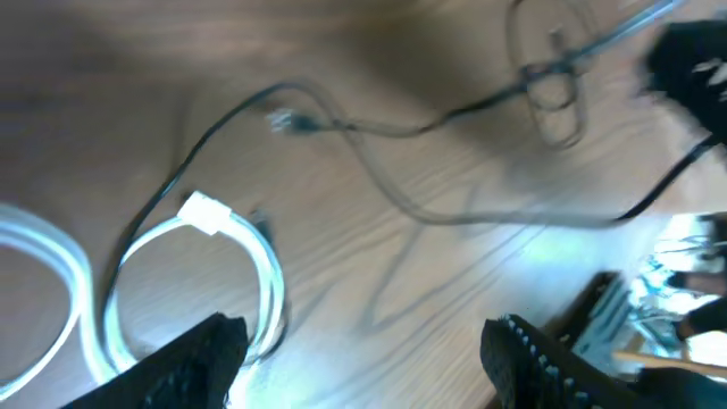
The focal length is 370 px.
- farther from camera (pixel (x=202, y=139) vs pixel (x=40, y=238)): pixel (x=202, y=139)
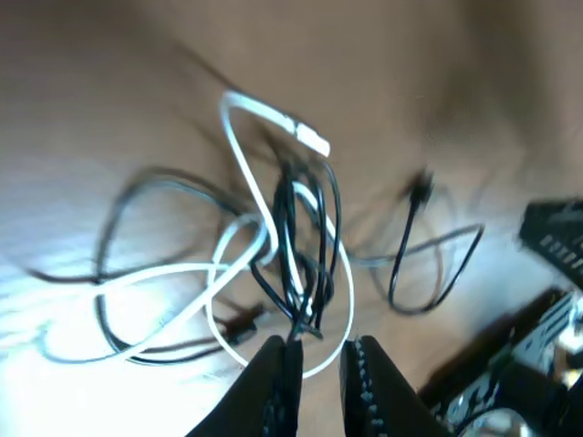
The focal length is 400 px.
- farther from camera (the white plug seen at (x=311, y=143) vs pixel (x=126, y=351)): the white plug seen at (x=311, y=143)
